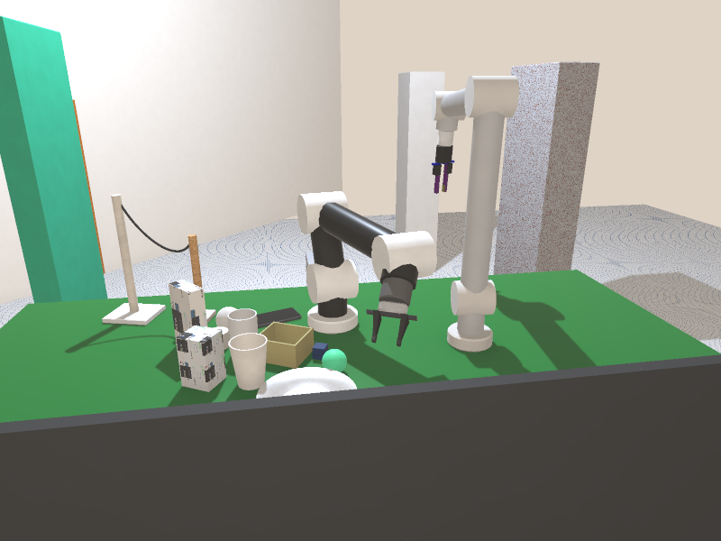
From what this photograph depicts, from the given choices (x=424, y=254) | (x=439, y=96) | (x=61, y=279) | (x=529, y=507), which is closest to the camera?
(x=529, y=507)

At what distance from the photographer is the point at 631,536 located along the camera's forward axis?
738 millimetres

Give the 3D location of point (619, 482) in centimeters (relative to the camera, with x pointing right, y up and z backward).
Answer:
(35.1, -28.7, -69.8)

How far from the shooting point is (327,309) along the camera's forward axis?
1.371 meters

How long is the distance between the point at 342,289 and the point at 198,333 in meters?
0.395

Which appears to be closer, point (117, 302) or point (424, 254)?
point (424, 254)

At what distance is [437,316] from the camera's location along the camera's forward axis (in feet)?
4.827

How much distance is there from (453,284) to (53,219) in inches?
57.23

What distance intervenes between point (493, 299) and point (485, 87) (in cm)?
48.5

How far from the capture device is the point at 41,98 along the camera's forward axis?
5.903 ft

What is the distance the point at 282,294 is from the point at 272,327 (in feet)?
1.143

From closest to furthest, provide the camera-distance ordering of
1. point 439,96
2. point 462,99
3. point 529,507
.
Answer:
1. point 529,507
2. point 462,99
3. point 439,96

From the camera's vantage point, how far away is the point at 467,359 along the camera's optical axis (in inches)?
48.63

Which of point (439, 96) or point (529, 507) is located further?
point (439, 96)

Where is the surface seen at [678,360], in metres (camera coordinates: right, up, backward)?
(0.410, -0.116, -0.666)

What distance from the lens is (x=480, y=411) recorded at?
62.0cm

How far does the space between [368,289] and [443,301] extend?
0.249 metres

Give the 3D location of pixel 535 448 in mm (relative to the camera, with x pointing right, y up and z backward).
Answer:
(222, -226, -654)

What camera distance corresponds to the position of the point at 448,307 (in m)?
1.532

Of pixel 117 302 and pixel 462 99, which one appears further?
pixel 117 302

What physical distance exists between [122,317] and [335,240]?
0.635 metres

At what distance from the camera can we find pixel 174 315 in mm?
1269

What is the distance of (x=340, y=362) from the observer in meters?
1.145
